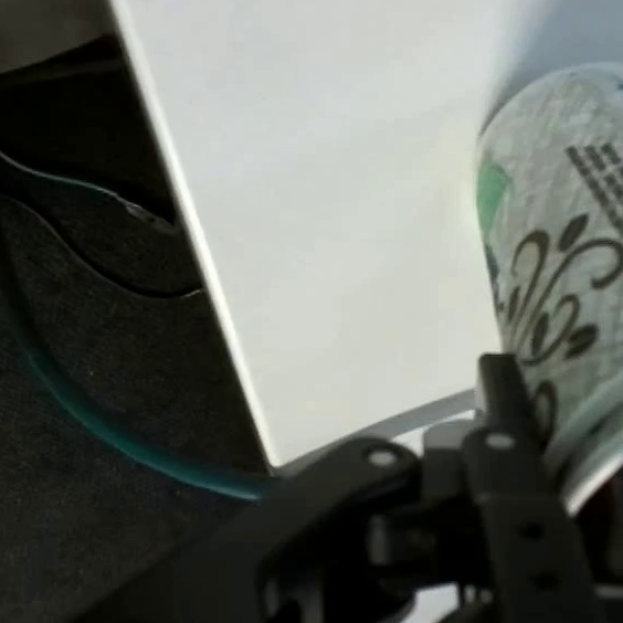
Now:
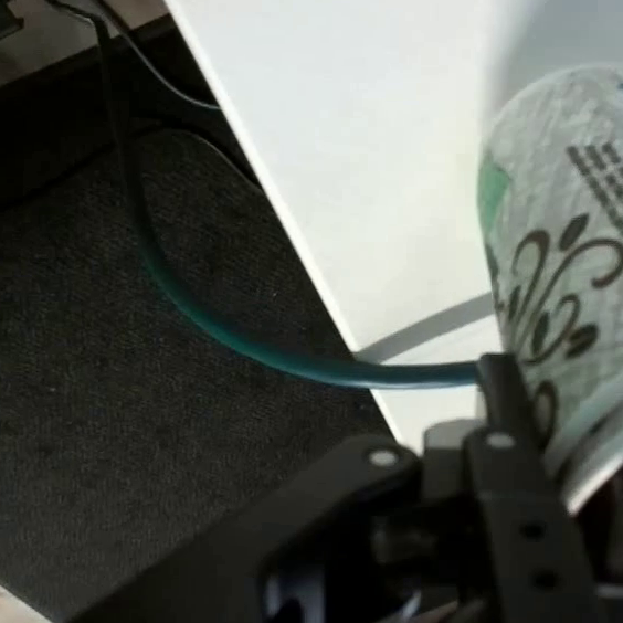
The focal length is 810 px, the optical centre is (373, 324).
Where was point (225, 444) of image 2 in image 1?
[22, 535]
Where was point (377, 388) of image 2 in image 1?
hidden
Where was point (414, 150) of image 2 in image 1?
[370, 269]
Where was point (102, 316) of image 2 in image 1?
out of view
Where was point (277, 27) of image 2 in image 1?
[261, 142]
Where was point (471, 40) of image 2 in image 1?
[438, 171]
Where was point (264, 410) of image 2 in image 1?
[69, 497]
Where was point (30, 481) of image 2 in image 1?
out of view
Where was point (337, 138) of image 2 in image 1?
[299, 254]
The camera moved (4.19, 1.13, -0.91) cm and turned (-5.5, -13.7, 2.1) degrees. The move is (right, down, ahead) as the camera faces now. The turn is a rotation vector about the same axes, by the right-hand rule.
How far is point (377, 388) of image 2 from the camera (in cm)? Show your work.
Match in image 1: hidden, so can't triangulate
Depth by eye ≈ 29.0 cm
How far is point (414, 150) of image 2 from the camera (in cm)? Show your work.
Match in image 1: (370, 269)
Lens distortion: small
Corrected for the turn = (370, 269) rotated by (5.5, 13.7, -2.1) degrees = (565, 184)
Disparity in x = 565 − 414 = 151 px
Pixels from centre = 565 − 373 = 192 px
Depth = (focal length × move right − pixels from centre × move ahead) / disparity = (810 × 4.19 − 192 × (-0.91)) / 151 = (3393.9 − (-174.72)) / 151 = 3568.62 / 151 = 23.6 cm
